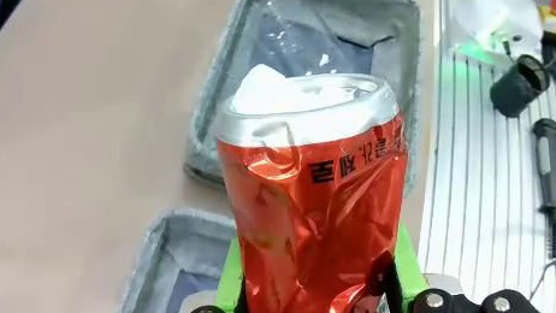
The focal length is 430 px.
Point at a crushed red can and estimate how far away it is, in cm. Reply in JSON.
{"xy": [313, 176], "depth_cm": 10.1}
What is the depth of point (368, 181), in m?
0.107
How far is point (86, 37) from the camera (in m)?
0.527
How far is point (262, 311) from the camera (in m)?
0.116
